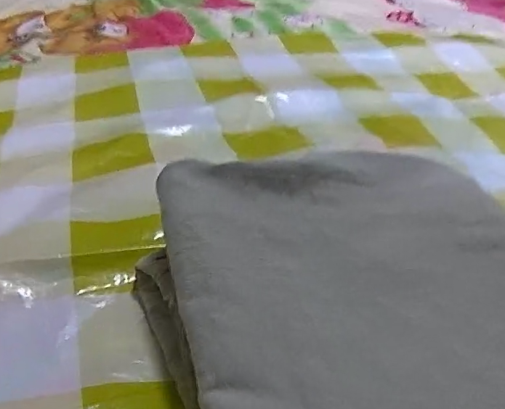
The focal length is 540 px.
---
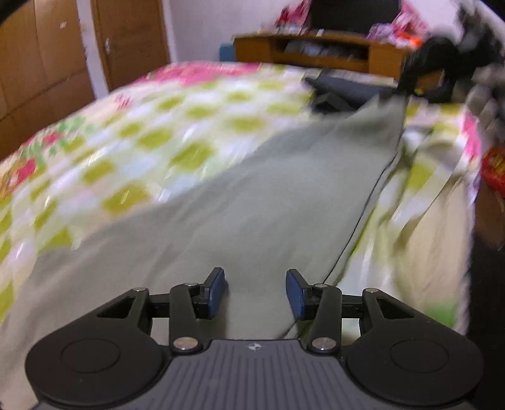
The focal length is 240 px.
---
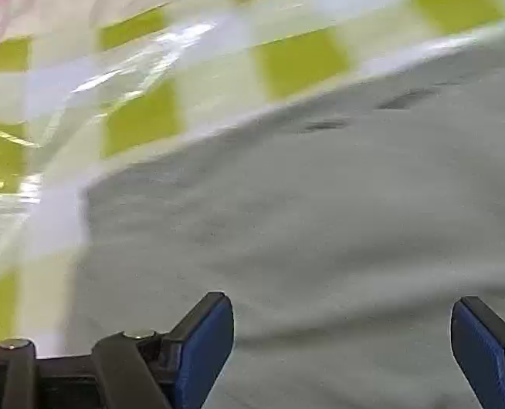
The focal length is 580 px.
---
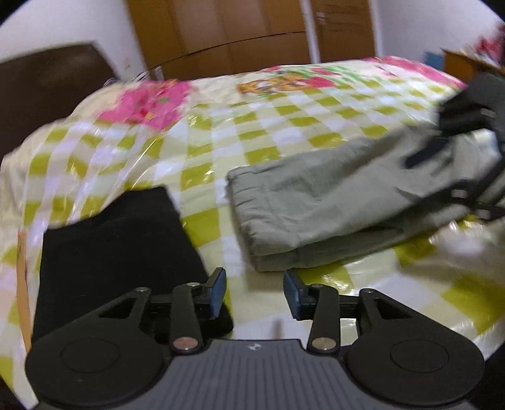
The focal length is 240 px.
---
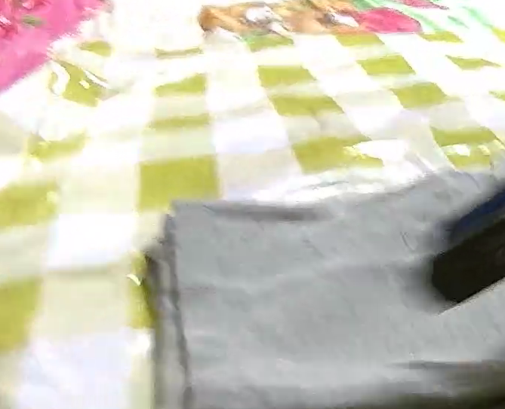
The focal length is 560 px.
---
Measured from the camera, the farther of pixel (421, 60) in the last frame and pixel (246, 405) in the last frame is pixel (421, 60) in the last frame.
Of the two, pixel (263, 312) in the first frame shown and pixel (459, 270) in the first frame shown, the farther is pixel (459, 270) in the first frame shown.
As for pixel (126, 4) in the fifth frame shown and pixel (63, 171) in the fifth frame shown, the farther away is pixel (126, 4) in the fifth frame shown.
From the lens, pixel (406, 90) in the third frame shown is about 12 in away.
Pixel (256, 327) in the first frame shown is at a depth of 8 in.
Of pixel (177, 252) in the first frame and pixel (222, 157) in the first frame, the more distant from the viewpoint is pixel (222, 157) in the first frame.
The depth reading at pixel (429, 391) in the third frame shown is 8 in.
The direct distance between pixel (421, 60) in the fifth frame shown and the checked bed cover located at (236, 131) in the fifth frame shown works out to 11 in.
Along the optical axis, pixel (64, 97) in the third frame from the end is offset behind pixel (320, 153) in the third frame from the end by 4 in.
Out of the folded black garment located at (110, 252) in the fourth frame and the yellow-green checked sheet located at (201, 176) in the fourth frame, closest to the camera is the folded black garment.
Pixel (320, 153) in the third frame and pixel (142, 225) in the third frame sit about 4 in from each other.
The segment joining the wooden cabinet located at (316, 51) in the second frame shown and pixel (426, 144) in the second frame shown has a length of 48 in.
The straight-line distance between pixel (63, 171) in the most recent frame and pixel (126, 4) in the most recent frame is 33 in.
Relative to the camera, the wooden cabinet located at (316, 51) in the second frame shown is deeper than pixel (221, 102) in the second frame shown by 24 in.
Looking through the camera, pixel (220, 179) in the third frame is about 12 in away.
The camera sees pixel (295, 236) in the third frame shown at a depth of 11 in.
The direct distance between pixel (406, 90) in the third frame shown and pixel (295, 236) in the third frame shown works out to 4 in.
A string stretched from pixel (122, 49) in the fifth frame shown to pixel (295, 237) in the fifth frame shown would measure 20 in.
